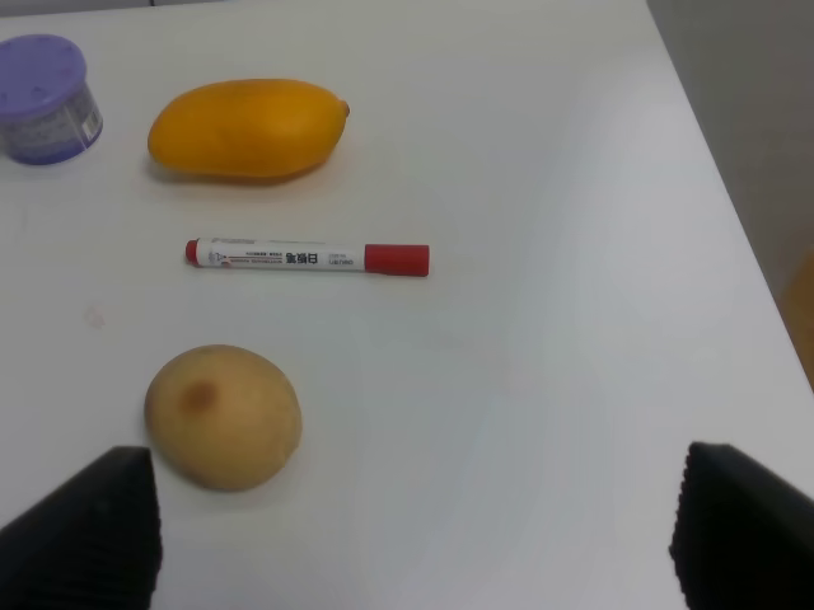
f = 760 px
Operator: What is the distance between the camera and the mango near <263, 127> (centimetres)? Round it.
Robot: Maybe 45 cm.
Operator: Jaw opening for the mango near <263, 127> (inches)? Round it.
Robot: My estimate is 2 in.
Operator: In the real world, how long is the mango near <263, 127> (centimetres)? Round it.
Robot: Around 11 cm, longest side.
